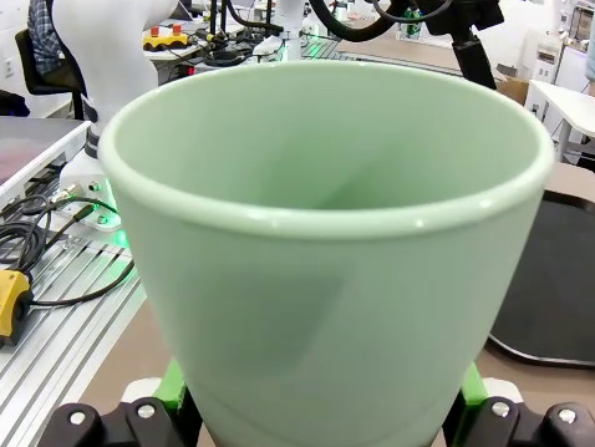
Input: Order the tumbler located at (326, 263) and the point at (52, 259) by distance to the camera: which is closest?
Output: The tumbler located at (326, 263).
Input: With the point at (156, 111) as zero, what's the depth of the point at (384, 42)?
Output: 158.5 cm.
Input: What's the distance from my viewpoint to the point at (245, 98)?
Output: 10.8 cm.
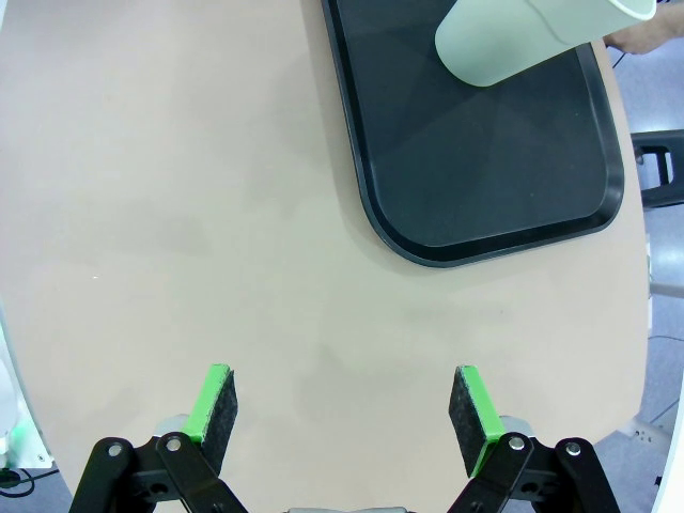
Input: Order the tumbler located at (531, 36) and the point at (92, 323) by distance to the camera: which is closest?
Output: The tumbler located at (531, 36).
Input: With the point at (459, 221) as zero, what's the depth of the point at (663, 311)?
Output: 111.7 cm.
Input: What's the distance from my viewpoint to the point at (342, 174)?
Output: 26.4 cm.
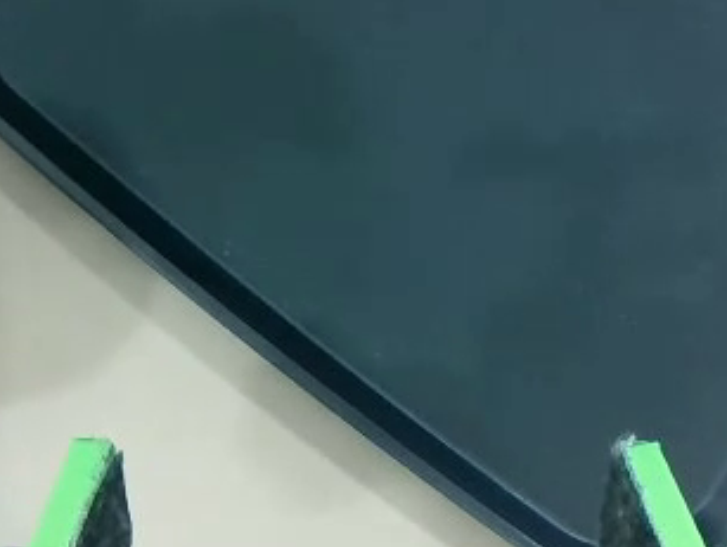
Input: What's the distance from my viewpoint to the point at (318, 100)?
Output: 27.6 cm.
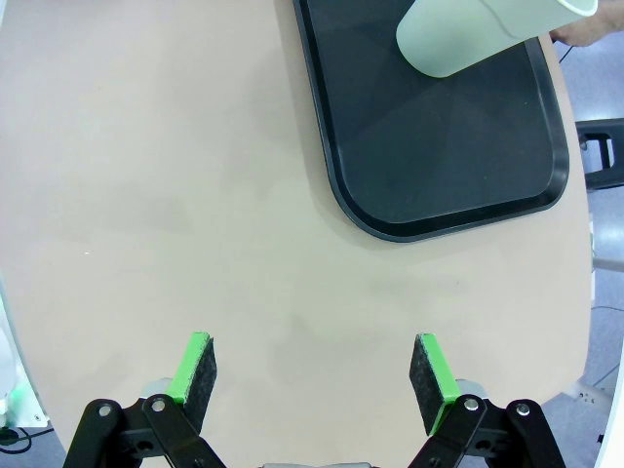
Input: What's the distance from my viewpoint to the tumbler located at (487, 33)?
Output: 17.6 cm.
